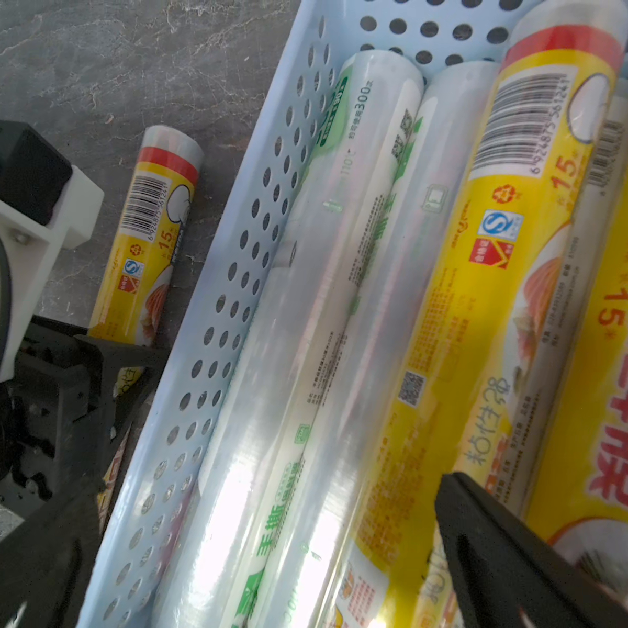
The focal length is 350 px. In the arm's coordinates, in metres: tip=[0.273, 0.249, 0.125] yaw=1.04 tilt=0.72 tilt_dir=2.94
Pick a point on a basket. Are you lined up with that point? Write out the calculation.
Basket: pixel (233, 272)
Where the gripper would land if lowered straight down: (311, 454)
Offset right in the image: about -0.032 m
Offset up in the image: about 0.078 m
Image right, in the arm's axes = (cos(yaw), sin(yaw)) = (cos(1.04), sin(1.04)) = (0.506, 0.862)
Image up, in the arm's axes = (-sin(yaw), cos(yaw)) = (-0.862, 0.506)
Move = offset right * image right + offset up * image up = -0.032 * (0.506, 0.862) + 0.078 * (-0.862, 0.506) = (-0.083, 0.012) m
New position = tip + move = (0.273, 0.249) + (-0.083, 0.012) = (0.190, 0.261) m
Length of the move = sqrt((-0.083)^2 + 0.012^2) = 0.084 m
Lined up (within 0.02 m)? 0.084 >= 0.02, so no
